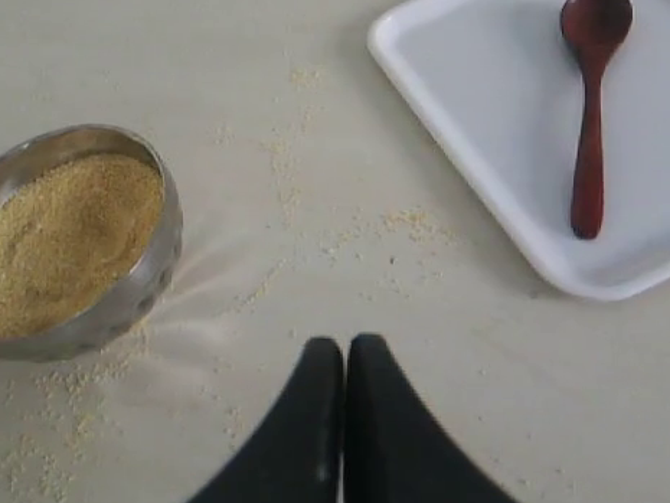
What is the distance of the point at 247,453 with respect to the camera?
0.08 m

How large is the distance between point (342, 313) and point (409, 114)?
14.0 centimetres

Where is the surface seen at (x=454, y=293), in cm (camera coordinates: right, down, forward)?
(6.1, 2.1, 36.6)

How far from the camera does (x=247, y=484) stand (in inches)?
3.00

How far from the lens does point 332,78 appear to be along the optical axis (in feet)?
1.55

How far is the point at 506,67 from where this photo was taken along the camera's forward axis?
0.44 m

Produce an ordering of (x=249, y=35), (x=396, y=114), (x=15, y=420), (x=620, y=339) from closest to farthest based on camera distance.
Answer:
(x=620, y=339), (x=15, y=420), (x=396, y=114), (x=249, y=35)

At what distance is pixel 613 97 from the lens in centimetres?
40.5

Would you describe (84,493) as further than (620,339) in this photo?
Yes

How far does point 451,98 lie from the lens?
43.5cm

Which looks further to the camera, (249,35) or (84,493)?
(249,35)

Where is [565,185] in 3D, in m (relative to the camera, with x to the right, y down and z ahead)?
(0.124, -0.036, 0.381)

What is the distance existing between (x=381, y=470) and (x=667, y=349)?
0.934 ft

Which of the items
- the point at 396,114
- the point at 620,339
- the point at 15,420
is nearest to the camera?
the point at 620,339

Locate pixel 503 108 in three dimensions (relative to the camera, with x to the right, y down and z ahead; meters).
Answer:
(0.101, -0.086, 0.421)

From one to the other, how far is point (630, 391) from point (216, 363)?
0.661 feet

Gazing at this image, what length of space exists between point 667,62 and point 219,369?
0.31 metres

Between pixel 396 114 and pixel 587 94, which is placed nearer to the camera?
pixel 587 94

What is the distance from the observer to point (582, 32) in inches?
16.39

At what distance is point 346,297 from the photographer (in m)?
0.38

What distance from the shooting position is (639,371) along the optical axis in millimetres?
322

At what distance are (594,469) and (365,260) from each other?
151mm

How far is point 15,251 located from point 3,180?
0.04 metres
